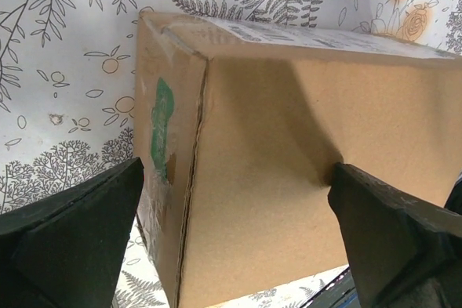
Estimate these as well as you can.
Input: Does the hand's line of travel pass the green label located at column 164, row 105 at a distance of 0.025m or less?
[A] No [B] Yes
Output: A
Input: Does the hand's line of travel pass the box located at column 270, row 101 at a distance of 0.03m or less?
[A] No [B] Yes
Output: A
